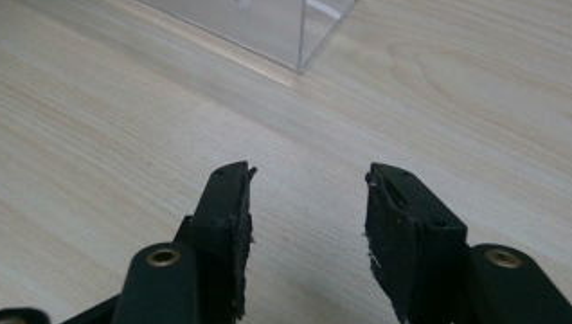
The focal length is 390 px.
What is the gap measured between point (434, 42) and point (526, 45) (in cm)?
4.5

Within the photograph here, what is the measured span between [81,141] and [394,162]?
13.0 centimetres

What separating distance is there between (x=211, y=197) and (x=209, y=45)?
0.126 metres

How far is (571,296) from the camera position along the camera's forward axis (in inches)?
5.42

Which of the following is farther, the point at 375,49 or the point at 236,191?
the point at 375,49

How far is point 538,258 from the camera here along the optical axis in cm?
14.4

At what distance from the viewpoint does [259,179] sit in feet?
0.510

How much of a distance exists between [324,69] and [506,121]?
83 mm

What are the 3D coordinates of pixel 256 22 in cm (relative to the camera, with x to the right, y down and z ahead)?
(-1.3, -6.1, 17.2)

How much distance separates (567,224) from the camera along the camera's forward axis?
0.150 m

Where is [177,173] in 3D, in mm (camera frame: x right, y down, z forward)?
(-44, 5, 156)

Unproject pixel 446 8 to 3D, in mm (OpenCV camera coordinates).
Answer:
(84, -80, 207)

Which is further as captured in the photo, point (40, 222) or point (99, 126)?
point (99, 126)

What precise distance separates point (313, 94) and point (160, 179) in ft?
0.249

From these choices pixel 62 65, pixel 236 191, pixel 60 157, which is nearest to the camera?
pixel 236 191

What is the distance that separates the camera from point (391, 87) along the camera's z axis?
0.180 metres

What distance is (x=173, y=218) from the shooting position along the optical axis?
0.146m

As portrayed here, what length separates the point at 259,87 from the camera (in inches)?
7.00

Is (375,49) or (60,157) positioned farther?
(375,49)

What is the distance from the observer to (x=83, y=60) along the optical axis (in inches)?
7.19

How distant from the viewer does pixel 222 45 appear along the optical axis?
18.9 cm

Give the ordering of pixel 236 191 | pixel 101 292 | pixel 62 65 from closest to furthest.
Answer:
pixel 236 191 < pixel 101 292 < pixel 62 65
